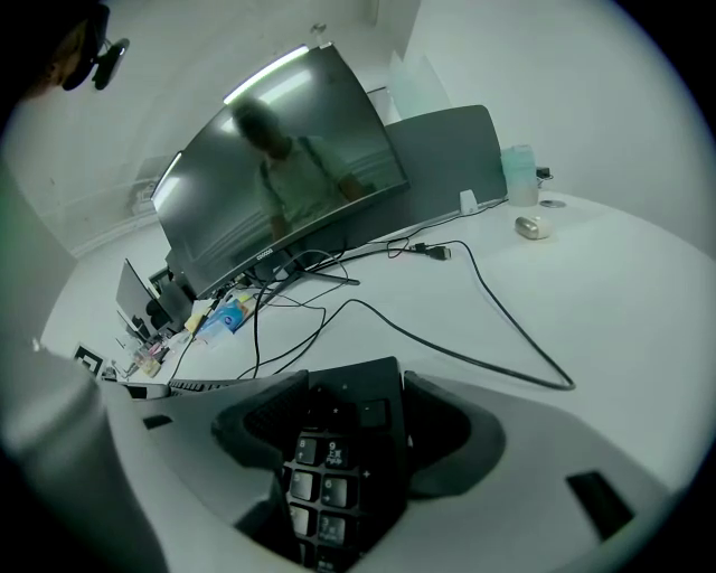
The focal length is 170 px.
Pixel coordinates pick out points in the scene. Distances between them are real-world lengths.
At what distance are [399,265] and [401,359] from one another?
0.17 metres

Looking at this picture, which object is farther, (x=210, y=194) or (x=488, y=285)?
(x=210, y=194)

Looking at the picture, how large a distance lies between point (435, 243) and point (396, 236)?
0.12m

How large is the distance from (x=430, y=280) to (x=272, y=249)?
0.961 feet

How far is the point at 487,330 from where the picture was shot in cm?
12.0

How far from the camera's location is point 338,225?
15.54 inches

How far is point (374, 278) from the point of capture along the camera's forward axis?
0.908 ft

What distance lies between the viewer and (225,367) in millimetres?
242

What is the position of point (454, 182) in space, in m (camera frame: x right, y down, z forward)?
(0.227, -0.247, 0.318)

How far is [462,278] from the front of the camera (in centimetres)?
18.5

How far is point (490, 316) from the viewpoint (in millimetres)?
129

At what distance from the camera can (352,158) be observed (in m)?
0.24

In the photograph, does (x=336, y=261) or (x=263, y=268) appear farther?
(x=263, y=268)

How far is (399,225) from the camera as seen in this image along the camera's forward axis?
0.39m

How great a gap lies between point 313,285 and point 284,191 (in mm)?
196

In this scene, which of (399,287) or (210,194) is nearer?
(399,287)

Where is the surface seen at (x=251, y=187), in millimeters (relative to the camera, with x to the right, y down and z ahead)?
(-202, -198, 265)

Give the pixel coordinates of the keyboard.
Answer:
(337, 471)
